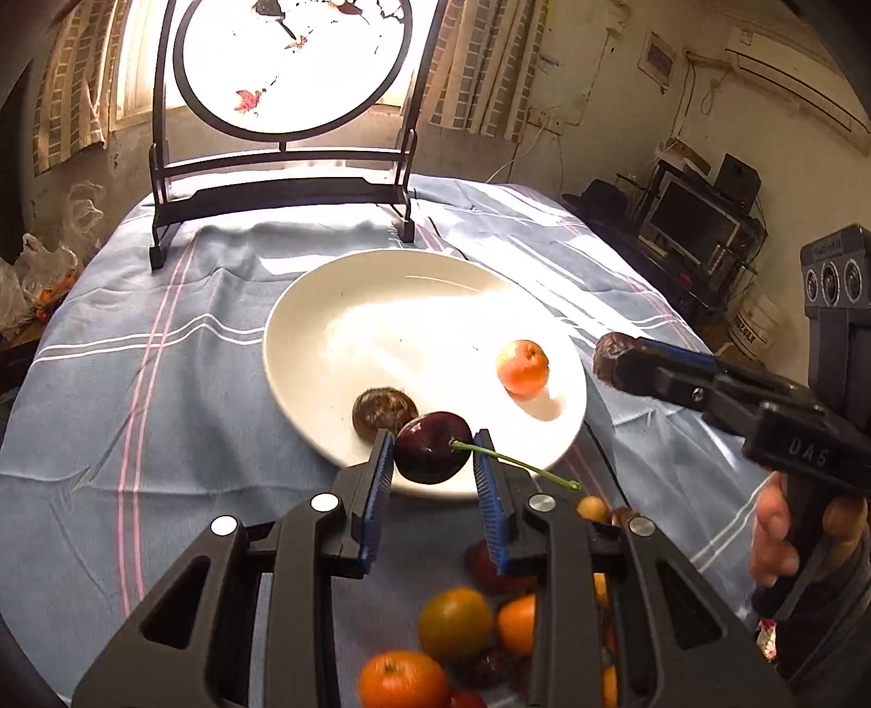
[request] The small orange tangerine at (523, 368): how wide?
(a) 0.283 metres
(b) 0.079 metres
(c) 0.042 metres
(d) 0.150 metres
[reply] (c) 0.042 metres
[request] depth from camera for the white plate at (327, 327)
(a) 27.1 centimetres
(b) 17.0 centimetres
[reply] (a) 27.1 centimetres
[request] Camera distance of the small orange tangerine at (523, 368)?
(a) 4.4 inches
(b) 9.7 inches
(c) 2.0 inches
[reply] (b) 9.7 inches
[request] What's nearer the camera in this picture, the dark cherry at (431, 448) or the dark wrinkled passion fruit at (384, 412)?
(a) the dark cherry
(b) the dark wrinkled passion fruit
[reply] (a) the dark cherry
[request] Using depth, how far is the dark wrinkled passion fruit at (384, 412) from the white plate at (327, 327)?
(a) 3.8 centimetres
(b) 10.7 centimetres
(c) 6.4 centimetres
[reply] (b) 10.7 centimetres
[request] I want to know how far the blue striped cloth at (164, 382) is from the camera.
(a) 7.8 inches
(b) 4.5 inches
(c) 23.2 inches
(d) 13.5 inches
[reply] (a) 7.8 inches
